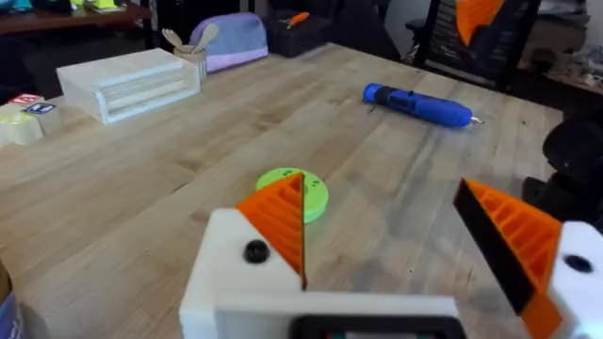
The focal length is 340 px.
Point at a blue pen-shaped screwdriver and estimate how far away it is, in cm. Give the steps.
Pixel: (417, 104)
Edges: (363, 90), (478, 122)
Apparent size = sqrt((478 - 363)**2 + (122 - 90)**2) = 119 px
Actual size ~ 24.0 cm
Depth = focal length * actual size / apparent size = 340 * 24.0 / 119 = 68.6 cm
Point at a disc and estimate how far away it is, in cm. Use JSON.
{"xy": [316, 197], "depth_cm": 41.4}
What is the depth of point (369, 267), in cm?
36.5
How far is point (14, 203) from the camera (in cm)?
37.8
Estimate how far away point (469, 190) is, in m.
0.157
